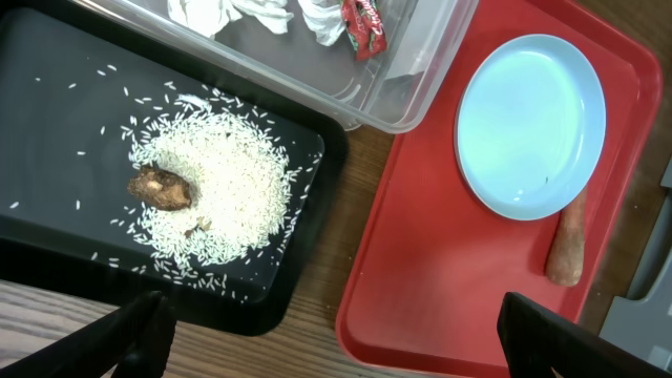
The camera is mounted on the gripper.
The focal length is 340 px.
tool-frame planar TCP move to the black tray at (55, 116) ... 20.7 centimeters to the left, then 1.2 centimeters up
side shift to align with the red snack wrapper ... 1.7 centimeters to the right
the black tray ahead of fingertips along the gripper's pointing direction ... 17.5 centimeters
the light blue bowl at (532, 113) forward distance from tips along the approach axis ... 28.6 centimeters
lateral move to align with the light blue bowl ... 20.7 centimeters to the right
